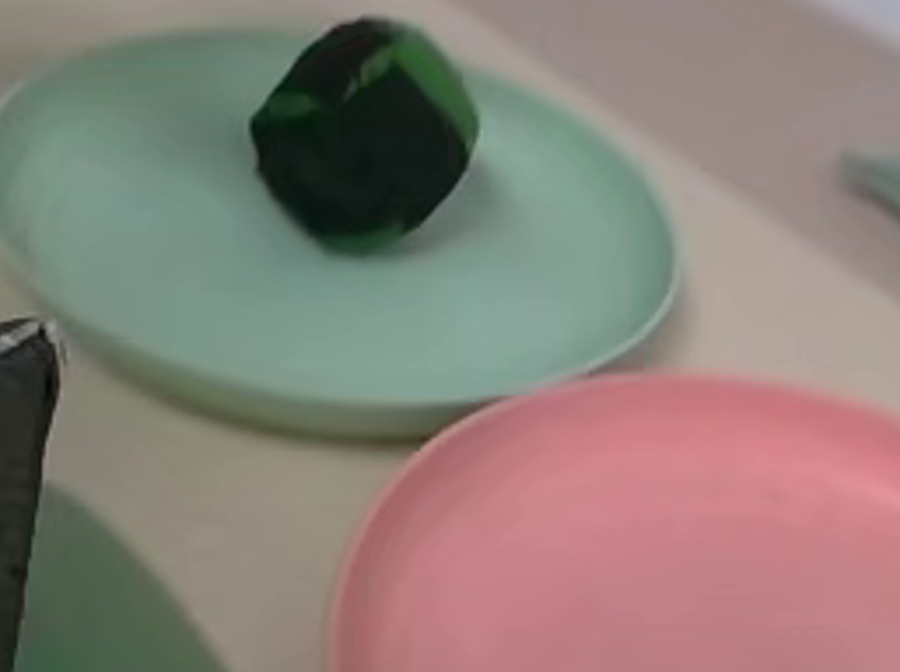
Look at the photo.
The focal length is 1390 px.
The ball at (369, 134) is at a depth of 37.5 cm.
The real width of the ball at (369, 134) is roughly 6.2 cm.
